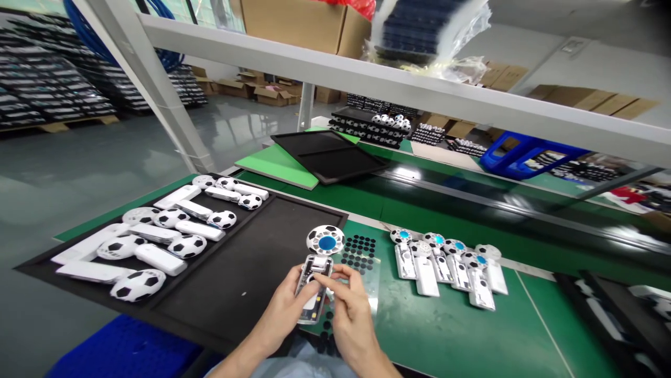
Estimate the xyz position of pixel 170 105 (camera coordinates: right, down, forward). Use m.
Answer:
(-0.412, -0.258, 0.392)

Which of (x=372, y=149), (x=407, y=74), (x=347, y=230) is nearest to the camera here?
(x=407, y=74)

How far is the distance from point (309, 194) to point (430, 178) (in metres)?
1.079

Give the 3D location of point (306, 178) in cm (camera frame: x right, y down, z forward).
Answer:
(-13.9, -4.3, 66.9)

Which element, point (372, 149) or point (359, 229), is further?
point (372, 149)

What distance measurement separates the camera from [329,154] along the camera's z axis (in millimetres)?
799

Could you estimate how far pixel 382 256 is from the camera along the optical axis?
0.485 m

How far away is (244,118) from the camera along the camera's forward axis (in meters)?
4.413

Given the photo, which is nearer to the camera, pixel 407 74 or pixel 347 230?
pixel 407 74

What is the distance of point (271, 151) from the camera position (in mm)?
790

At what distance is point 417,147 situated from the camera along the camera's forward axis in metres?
1.304

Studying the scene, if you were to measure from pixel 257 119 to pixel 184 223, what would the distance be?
214.04 inches

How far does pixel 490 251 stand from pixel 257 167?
922mm

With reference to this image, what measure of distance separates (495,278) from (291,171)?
80.8cm

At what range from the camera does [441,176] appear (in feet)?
4.095

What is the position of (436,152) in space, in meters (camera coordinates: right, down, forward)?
(0.760, -0.347, 1.289)

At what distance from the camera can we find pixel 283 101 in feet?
10.809

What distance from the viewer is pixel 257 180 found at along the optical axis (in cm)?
68.0

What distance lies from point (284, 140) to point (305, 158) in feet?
0.661

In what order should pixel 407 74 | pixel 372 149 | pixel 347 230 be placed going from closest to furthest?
pixel 407 74
pixel 347 230
pixel 372 149

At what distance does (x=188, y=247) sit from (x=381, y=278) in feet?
1.543

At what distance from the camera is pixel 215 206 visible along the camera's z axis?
0.504m
